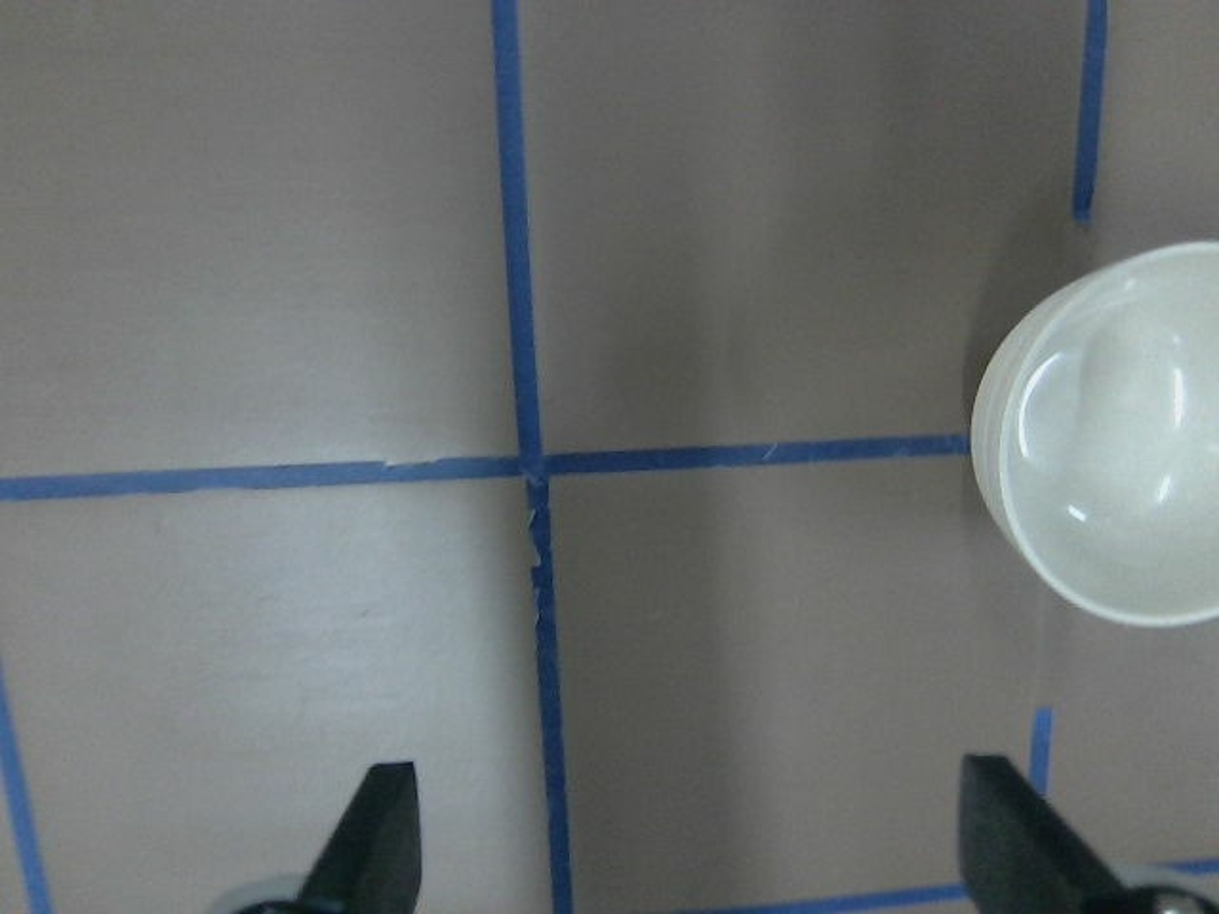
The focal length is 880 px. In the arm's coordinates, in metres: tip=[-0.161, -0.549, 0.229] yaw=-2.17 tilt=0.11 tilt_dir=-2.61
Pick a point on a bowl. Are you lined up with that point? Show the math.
Bowl: pixel (1094, 437)
Going straight down, the gripper lands at: (594, 508)
Offset right in the picture: about 0.224 m
Offset up in the picture: about 0.026 m
Picture right, in the arm's axes = (cos(yaw), sin(yaw)) = (cos(-2.17), sin(-2.17)) = (-0.564, -0.826)
Picture up, in the arm's axes = (-sin(yaw), cos(yaw)) = (0.826, -0.564)
Move = offset right * picture right + offset up * picture up = 0.224 * (-0.564, -0.826) + 0.026 * (0.826, -0.564) = (-0.105, -0.200) m
New position = tip + move = (-0.161, -0.549) + (-0.105, -0.200) = (-0.266, -0.749) m
Distance to move = sqrt((-0.105)^2 + (-0.200)^2) = 0.226 m
Lined up (within 0.02 m)? 0.226 >= 0.02, so no
